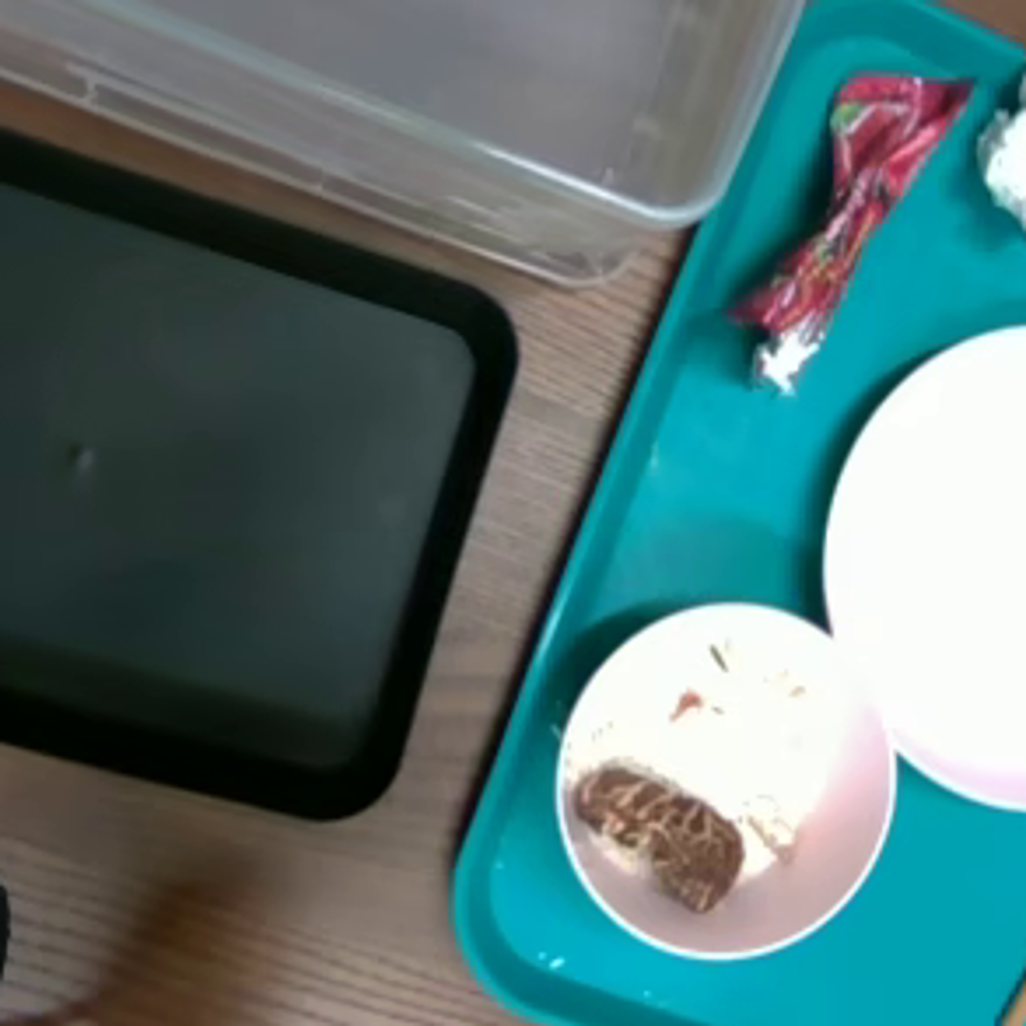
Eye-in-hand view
Q1. width of the bowl near x=723, y=705 (centimetres)?
A1. 11.7 centimeters

Q2. Need depth of the bowl near x=723, y=705 from the camera. I need it in centimetres.
A2. 41.7 centimeters

